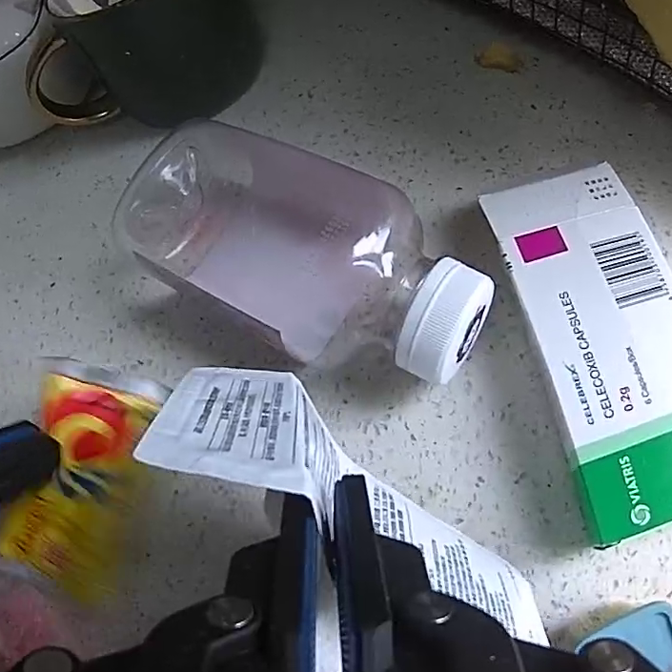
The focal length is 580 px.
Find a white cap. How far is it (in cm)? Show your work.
Pixel: (445, 320)
Endpoints: (417, 376), (469, 267)
Size in the image = √((469 − 417)² + (376 − 267)²) = 121 px
True size ≈ 3.8 cm
Distance from the camera = focal length × true size / size in the image = 580 × 3.8 / 121 = 18.2 cm
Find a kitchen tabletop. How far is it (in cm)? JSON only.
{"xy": [412, 96], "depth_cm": 25.8}
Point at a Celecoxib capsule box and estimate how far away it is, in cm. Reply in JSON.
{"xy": [621, 344], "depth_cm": 17.1}
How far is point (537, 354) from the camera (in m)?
0.185
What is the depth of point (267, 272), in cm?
19.1
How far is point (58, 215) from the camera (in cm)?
28.8
